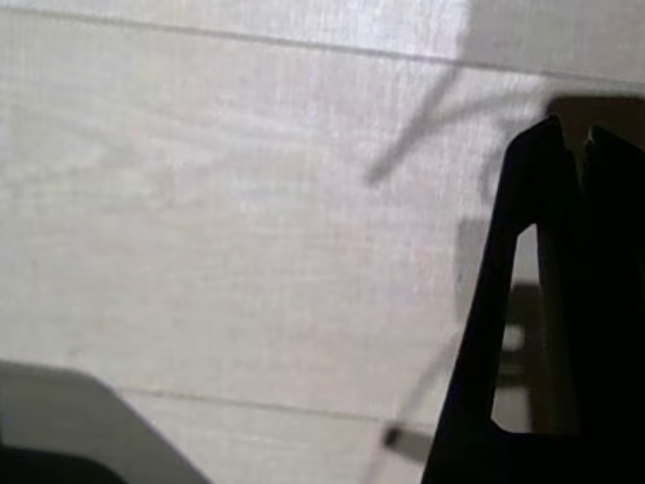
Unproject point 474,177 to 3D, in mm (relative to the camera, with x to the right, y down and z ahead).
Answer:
(74, -31, 439)

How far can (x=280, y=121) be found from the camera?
448 millimetres

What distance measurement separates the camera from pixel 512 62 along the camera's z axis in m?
0.415

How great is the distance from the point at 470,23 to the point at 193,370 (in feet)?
0.764

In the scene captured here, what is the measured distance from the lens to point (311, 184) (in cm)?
45.7

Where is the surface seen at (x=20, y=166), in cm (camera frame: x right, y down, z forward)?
(-14.3, -3.8, 48.3)

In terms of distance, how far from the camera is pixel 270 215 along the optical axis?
1.532 ft

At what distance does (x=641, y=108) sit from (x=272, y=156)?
0.179 meters

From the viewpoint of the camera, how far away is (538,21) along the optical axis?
40.6 centimetres

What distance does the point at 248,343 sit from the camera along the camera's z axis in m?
0.495

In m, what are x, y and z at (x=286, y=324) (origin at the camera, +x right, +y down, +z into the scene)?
(-0.016, 0.042, 0.487)

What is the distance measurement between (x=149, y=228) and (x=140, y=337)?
6.1 cm

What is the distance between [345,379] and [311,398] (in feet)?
0.071

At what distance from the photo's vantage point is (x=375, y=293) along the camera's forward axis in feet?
1.546

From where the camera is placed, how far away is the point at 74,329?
0.512 m

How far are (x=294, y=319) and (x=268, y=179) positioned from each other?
0.247ft

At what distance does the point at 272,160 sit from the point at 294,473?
0.177 metres

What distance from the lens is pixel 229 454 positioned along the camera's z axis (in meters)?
0.522
